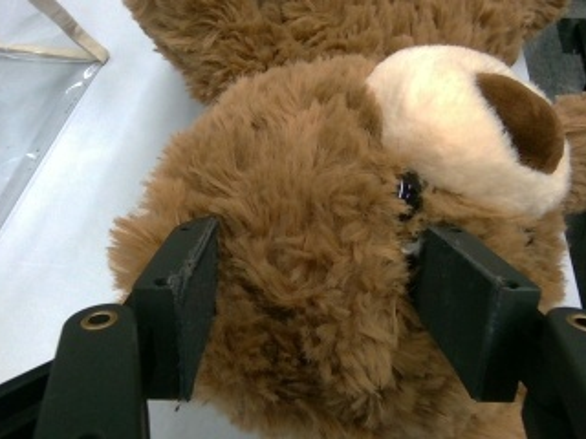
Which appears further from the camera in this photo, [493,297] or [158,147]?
[158,147]

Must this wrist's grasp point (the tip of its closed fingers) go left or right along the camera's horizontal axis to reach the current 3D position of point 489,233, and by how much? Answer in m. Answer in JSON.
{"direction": "right", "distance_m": 0.040}

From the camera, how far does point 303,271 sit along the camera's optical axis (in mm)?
89

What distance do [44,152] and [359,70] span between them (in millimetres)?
219

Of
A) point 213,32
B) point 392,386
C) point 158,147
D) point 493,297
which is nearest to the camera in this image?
point 493,297

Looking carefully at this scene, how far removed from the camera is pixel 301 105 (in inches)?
3.96

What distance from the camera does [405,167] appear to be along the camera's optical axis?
0.09m

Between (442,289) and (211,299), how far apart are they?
0.05m

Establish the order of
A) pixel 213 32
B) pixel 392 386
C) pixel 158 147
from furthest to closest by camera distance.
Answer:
pixel 158 147 > pixel 213 32 > pixel 392 386

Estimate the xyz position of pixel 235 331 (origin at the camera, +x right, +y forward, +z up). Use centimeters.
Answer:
(-1.3, 9.1, -2.6)

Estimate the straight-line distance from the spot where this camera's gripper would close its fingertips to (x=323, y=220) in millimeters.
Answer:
25

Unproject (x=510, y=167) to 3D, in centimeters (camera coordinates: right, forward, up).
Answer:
(4.7, 8.8, 1.1)

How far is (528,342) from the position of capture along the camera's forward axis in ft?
0.22

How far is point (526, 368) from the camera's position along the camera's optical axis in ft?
0.22

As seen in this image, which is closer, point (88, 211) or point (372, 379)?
point (372, 379)

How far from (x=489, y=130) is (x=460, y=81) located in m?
0.01

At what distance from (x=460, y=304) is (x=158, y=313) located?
0.179 ft

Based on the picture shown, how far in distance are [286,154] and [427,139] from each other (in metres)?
0.03

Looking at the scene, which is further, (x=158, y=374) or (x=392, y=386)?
(x=392, y=386)

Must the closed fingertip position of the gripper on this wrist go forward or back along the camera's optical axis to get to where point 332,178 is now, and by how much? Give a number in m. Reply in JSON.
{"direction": "back", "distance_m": 0.024}

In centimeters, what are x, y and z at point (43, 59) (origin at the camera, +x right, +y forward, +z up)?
(-18.4, 28.5, 11.8)

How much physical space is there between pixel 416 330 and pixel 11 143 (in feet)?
0.88

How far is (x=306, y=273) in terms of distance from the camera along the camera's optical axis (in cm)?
8.8

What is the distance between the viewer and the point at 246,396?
9.0cm

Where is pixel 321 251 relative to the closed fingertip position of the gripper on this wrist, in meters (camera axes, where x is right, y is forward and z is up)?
(0.000, -0.025, 0.000)

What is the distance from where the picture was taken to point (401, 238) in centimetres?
9.1

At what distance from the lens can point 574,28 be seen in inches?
48.80
